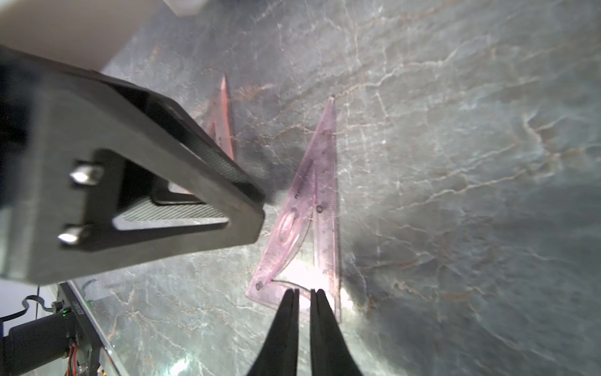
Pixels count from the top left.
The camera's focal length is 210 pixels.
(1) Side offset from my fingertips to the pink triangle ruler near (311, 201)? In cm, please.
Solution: right by 0.5
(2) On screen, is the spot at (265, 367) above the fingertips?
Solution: no
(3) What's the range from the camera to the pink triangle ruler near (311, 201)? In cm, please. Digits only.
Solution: 12.1
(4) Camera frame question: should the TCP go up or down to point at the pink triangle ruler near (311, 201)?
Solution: up
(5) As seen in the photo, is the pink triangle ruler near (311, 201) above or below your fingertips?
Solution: above
